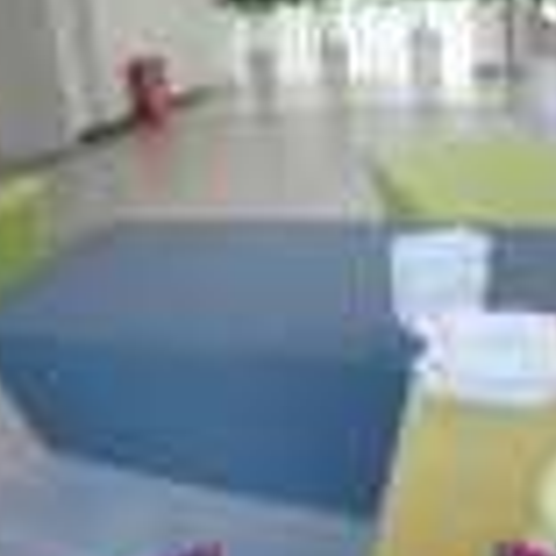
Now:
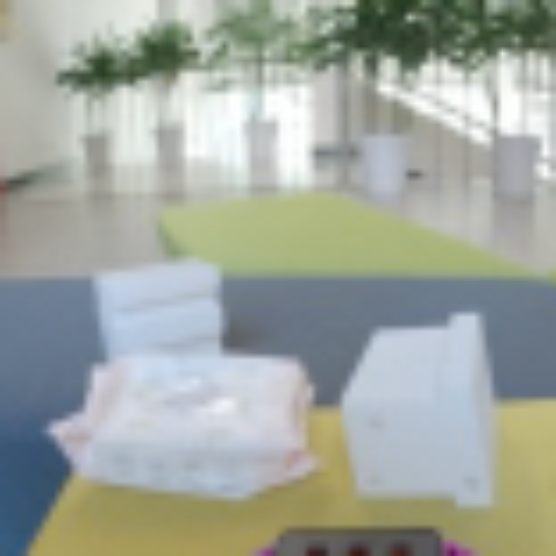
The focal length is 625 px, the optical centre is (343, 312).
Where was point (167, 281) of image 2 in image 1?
[448, 248]
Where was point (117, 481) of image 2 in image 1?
[459, 396]
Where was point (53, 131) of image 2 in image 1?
[216, 50]
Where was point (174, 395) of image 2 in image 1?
[484, 338]
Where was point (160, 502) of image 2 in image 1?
[482, 409]
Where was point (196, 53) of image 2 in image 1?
out of view
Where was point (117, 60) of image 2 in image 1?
out of view
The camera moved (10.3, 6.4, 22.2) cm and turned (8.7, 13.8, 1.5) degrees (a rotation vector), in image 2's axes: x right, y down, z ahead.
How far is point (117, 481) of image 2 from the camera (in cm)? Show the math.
Same point in image 1: (459, 396)
Lens distortion: too large to triangulate
Depth ≈ 34.0 cm
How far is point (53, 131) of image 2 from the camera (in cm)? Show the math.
Same point in image 1: (216, 50)
Lens distortion: too large to triangulate
Depth ≈ 582.4 cm
